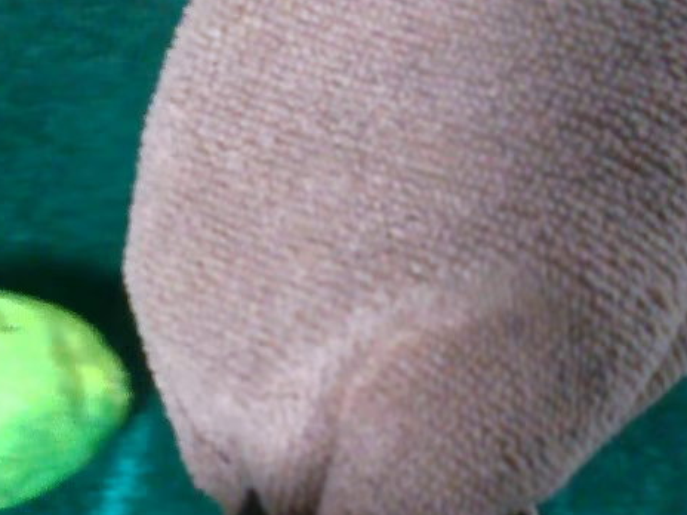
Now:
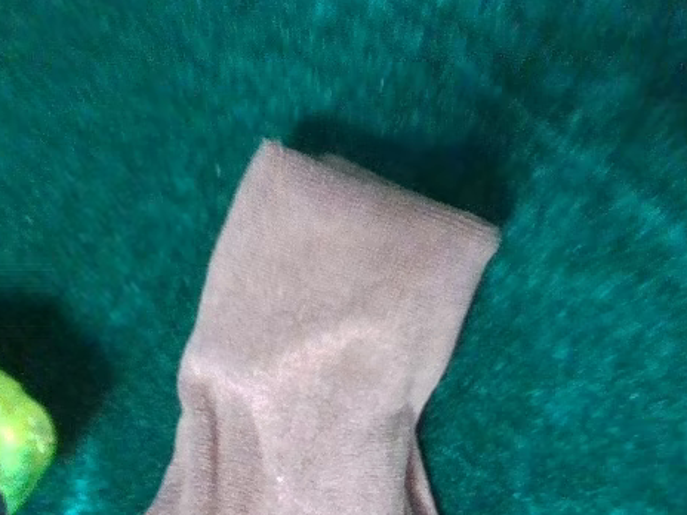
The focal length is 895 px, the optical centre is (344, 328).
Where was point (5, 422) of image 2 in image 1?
[89, 366]
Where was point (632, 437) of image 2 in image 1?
[669, 457]
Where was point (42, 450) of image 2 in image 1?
[120, 402]
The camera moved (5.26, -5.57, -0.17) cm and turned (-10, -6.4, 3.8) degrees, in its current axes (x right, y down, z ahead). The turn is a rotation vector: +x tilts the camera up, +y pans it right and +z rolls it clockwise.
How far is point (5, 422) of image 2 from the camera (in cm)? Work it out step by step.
Match in image 1: (89, 366)
Lens distortion: small
With the camera's turn undone = (89, 366) rotated by (10, 6.4, -3.8) degrees = (191, 223)
Parallax in y = 223 - 422 = -199 px
Pixels from centre = 223 - 328 = -105 px
Depth = (focal length * move down - pixels from centre * move ahead) / parallax = (895 * (-5.57) - (-105) * (-0.17)) / (-199) = (-4985.15 - 17.85) / (-199) = -5003 / (-199) = 25.1 cm
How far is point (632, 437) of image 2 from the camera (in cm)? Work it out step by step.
Match in image 1: (669, 457)
Lens distortion: small
With the camera's turn undone = (669, 457) rotated by (10, 6.4, -3.8) degrees = (787, 276)
Parallax in y = 276 - 437 = -161 px
Pixels from centre = 276 - 328 = -52 px
Depth = (focal length * move down - pixels from centre * move ahead) / parallax = (895 * (-5.57) - (-52) * (-0.17)) / (-161) = (-4985.15 - 8.84) / (-161) = -4993.99 / (-161) = 31.0 cm
